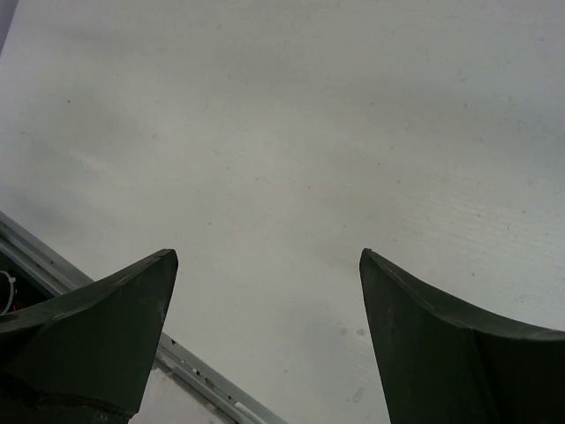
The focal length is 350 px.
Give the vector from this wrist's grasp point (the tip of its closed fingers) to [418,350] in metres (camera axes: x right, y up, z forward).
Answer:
(0.040, -0.017, -0.064)

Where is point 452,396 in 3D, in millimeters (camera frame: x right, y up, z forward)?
(34, -36, 69)

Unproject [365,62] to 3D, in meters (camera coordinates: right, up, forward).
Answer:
(0.077, 0.144, 0.320)

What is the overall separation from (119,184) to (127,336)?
1.279 feet

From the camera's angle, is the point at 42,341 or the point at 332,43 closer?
the point at 42,341

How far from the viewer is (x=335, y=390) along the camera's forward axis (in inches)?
11.68

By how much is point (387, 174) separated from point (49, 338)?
0.28 metres

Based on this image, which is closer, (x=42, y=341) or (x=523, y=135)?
(x=42, y=341)

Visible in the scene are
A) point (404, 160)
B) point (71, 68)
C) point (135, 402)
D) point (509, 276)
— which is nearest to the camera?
point (135, 402)

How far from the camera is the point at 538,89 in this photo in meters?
0.26

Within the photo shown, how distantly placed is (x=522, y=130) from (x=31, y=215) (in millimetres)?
634

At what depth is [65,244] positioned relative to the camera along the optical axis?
48.2 centimetres

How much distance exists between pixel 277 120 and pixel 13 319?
1.015 ft

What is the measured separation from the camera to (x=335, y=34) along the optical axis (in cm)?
33.7

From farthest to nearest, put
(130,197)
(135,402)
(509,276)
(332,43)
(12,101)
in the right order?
(12,101), (130,197), (332,43), (509,276), (135,402)

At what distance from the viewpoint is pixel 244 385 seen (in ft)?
1.10

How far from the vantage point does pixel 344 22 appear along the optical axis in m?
0.33

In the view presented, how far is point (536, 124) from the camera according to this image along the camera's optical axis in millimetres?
255

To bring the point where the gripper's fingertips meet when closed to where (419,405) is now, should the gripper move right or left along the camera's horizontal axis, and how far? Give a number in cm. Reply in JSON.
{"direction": "right", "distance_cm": 4.0}

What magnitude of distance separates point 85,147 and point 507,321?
543mm

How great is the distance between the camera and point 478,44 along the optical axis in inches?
10.98

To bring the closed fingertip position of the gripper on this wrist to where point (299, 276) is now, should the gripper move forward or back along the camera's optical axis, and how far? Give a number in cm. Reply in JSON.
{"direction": "forward", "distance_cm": 17.4}

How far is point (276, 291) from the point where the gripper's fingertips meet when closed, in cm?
19.0

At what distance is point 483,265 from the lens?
0.26 metres

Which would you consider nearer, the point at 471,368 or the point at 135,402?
the point at 471,368

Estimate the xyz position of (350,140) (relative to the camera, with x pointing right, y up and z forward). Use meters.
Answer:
(0.063, 0.071, 0.317)

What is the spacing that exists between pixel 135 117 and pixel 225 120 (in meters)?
0.15
